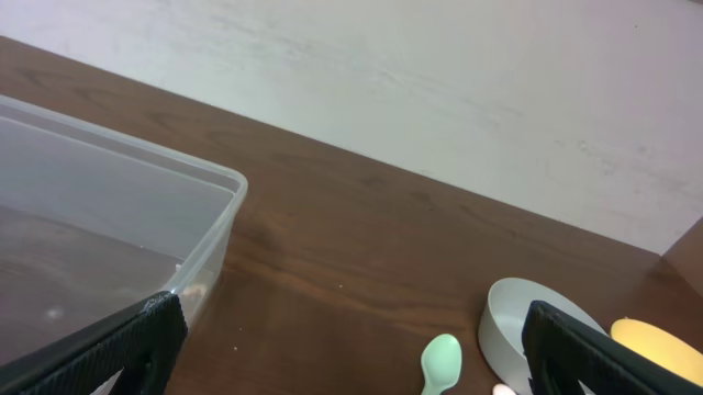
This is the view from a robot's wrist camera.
> Compute the lateral displacement of the container at pixel (118,207) from the center of the fingertips. [centimeters]
left by 19.2 cm
> Along the approach axis only, how far from the fingertips to the container at pixel (118,207)? [centimeters]
18.9 cm
